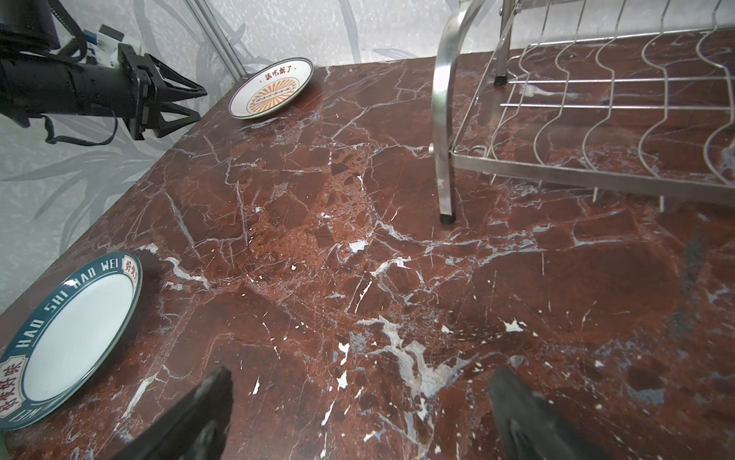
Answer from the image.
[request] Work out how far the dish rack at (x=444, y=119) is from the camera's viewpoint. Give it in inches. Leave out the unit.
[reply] 7.3
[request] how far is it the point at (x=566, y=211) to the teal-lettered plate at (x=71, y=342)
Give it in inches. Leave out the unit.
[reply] 23.2
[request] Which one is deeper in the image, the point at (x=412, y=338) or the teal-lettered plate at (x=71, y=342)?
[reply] teal-lettered plate at (x=71, y=342)
